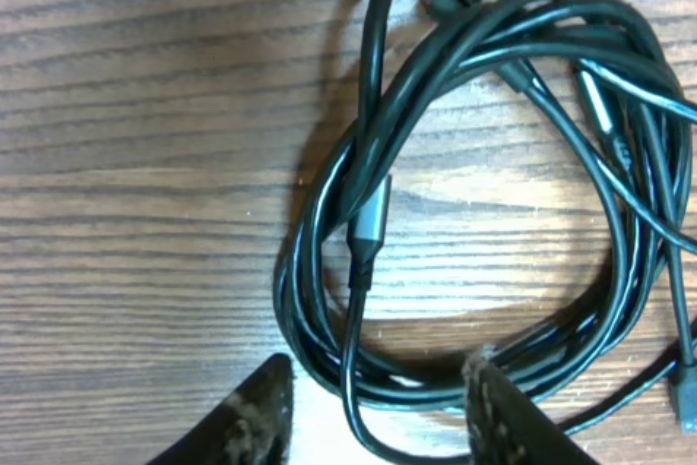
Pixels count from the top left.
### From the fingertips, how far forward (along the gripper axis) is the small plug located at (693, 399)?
Something like 7.2 cm.

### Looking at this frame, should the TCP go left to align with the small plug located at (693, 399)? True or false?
False.

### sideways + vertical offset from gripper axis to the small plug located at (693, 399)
Shift 12.9 cm to the right and 8.5 cm down.

